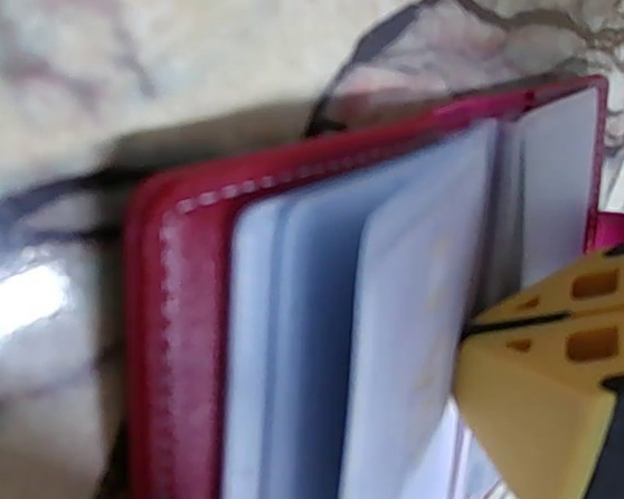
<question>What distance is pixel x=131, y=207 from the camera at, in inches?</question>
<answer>Around 2.9 in</answer>
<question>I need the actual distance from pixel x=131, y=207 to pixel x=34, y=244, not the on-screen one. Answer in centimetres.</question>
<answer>Around 1.0 cm</answer>
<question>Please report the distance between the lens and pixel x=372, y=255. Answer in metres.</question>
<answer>Around 0.096 m</answer>
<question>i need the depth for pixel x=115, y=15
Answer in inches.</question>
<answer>Around 2.7 in</answer>
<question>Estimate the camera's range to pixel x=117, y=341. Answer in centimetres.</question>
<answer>Around 8.0 cm</answer>
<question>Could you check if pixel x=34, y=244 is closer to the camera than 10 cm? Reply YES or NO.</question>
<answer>YES</answer>
